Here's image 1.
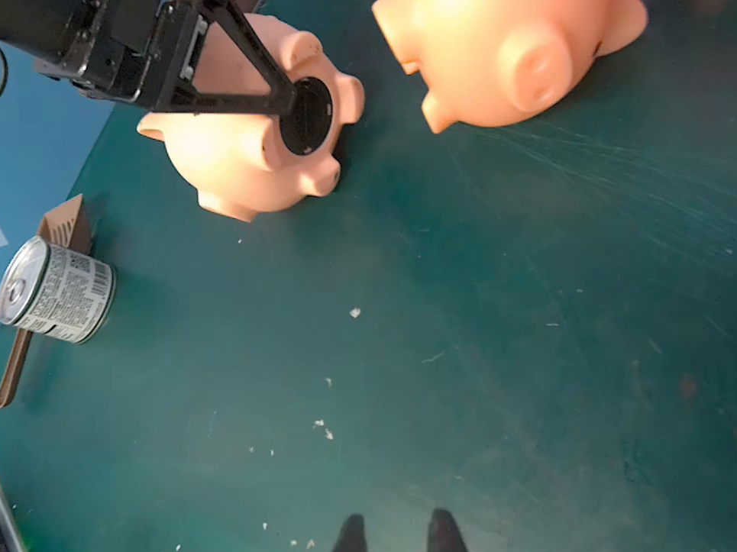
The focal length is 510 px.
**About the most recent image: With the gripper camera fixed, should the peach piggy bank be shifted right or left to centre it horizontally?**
Left

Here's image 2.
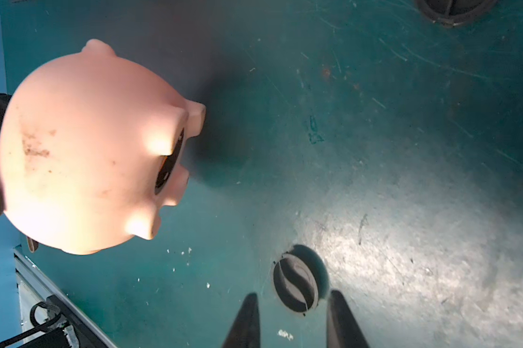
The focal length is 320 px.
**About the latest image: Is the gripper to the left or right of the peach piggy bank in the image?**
Right

